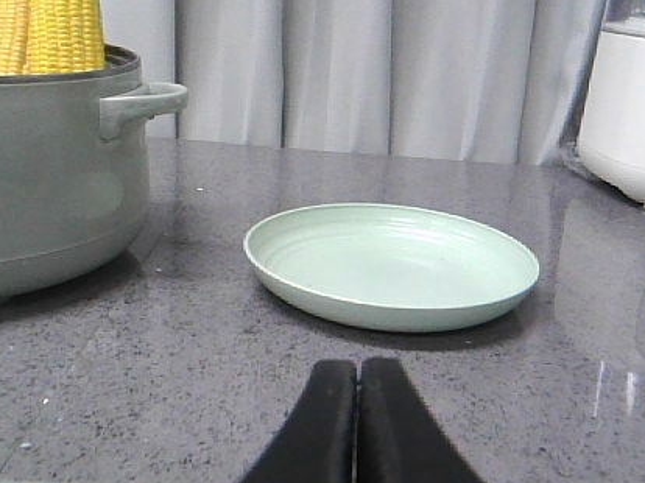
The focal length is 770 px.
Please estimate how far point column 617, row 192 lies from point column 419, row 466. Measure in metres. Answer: ~0.794 m
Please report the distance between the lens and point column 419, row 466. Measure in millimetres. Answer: Close to 85 mm.
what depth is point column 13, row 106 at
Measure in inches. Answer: The camera is 16.3 in from point column 13, row 106.
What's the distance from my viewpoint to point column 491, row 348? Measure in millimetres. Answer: Maybe 452 mm.
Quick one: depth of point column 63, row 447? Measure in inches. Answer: Approximately 13.5 in.
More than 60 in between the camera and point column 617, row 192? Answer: No
